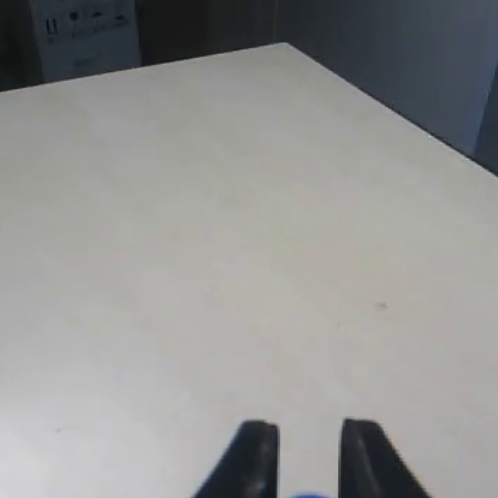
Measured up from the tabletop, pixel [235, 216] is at 0 mm.
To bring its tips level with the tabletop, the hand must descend 194 mm.
